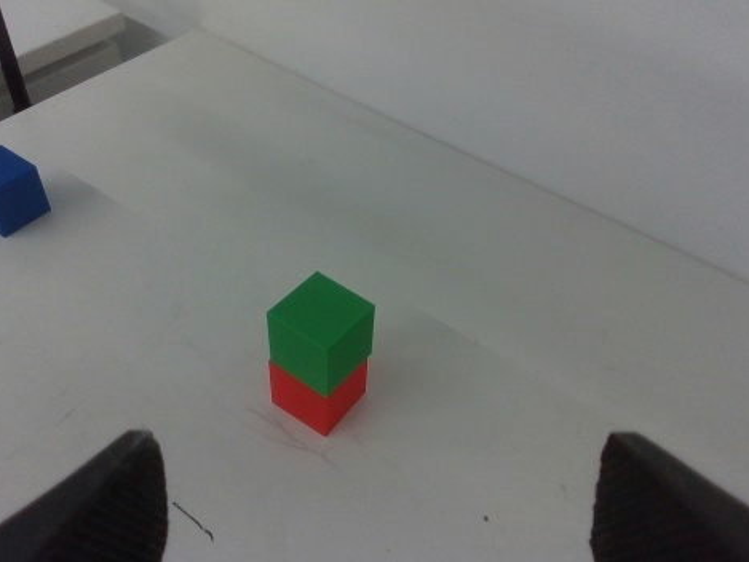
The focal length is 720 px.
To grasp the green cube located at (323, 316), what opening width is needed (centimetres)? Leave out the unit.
6.9
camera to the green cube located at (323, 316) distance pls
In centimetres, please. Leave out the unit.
45.3
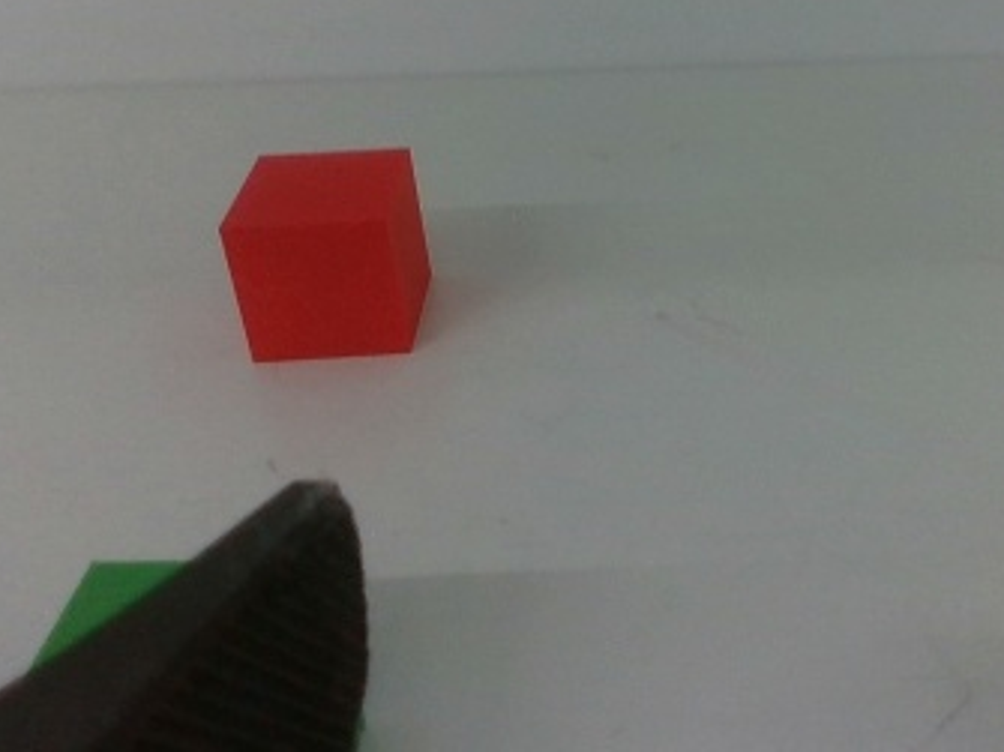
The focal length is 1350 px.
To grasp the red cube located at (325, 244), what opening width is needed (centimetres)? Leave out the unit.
6.2
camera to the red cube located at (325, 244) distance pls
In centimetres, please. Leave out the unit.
42.7
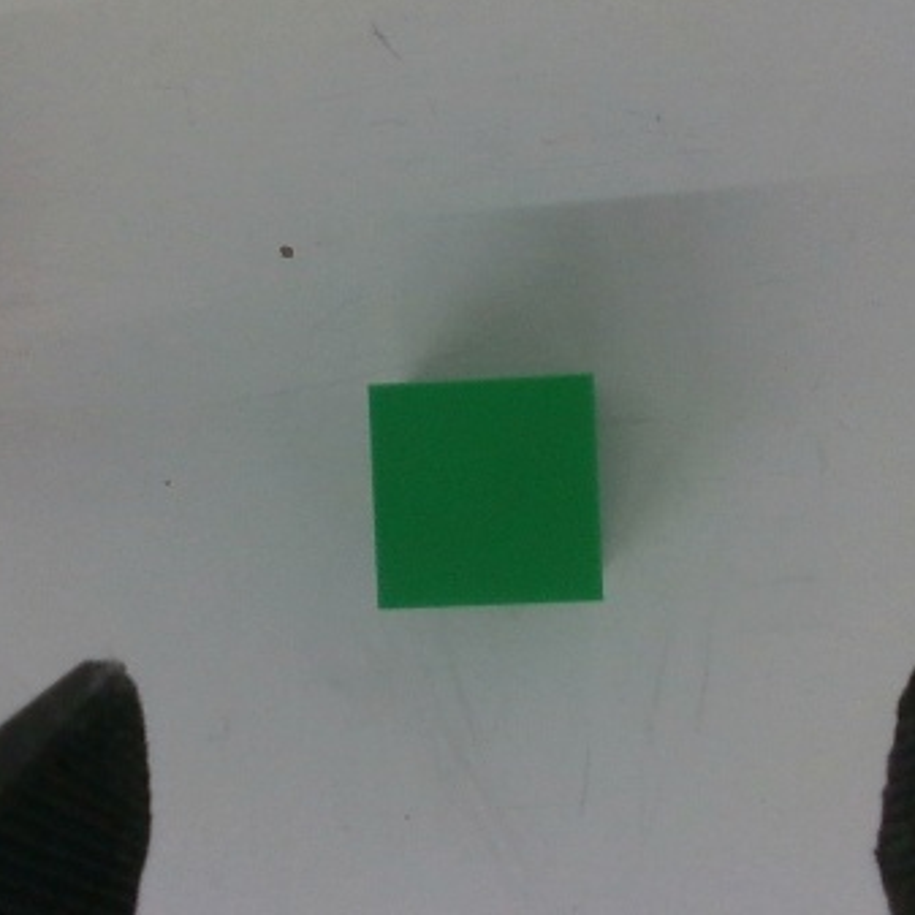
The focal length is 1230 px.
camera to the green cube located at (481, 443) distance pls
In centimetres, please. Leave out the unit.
26.6
